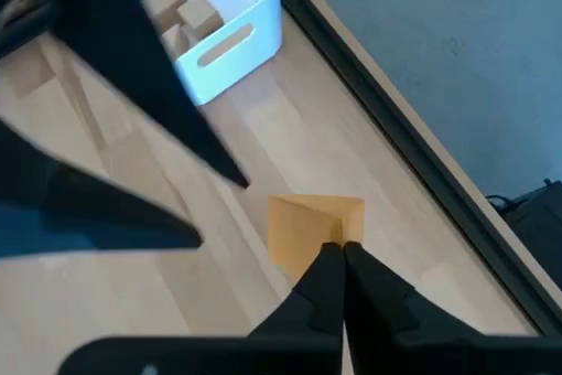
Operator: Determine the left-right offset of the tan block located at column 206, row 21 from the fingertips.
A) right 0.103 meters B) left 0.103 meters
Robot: B
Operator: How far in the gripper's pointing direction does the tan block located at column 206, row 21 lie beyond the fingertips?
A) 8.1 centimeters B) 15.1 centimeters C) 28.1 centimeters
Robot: C
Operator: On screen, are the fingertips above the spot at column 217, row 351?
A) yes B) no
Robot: A
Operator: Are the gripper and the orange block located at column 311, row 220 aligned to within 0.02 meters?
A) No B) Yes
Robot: B
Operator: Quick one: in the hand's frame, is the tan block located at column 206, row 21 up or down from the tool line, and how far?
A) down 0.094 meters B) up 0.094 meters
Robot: B
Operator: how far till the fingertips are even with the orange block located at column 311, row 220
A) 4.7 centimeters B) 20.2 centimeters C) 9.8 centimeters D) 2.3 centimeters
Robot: D
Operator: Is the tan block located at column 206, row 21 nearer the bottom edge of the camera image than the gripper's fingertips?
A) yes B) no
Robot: B
